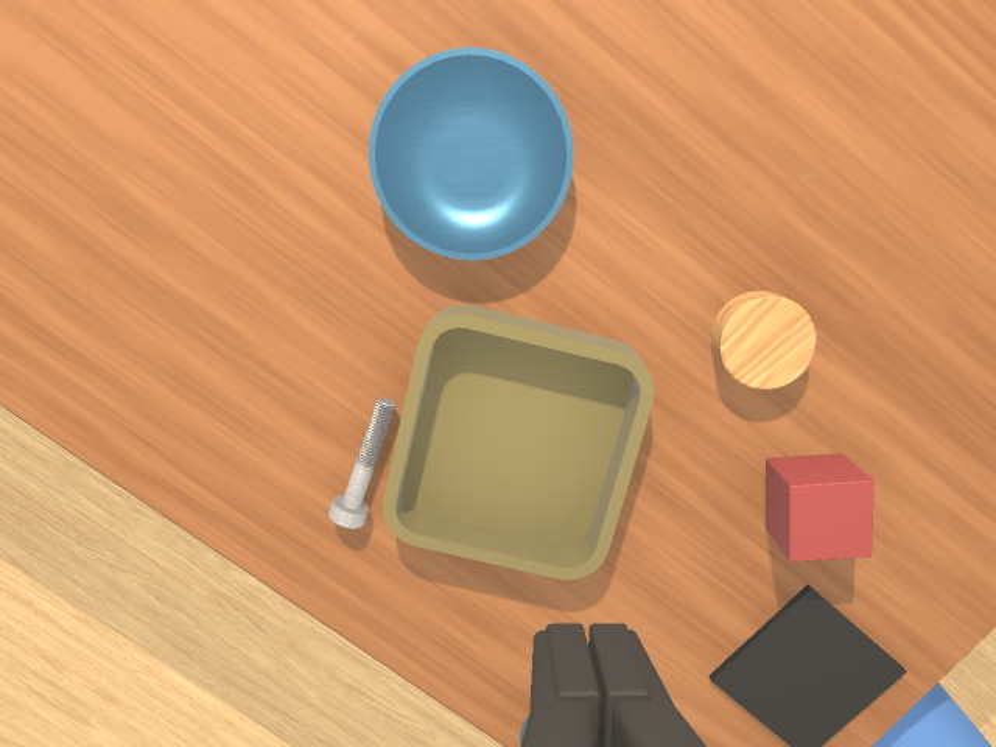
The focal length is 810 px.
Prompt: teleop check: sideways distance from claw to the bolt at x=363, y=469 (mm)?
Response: About 77 mm left.

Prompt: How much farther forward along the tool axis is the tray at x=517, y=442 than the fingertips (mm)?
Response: About 264 mm.

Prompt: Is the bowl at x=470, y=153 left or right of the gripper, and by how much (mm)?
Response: Close to 22 mm left.

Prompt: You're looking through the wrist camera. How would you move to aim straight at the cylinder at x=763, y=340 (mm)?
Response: The offset is 115 mm right and 17 mm up.

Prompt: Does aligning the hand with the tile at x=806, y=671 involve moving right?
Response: yes

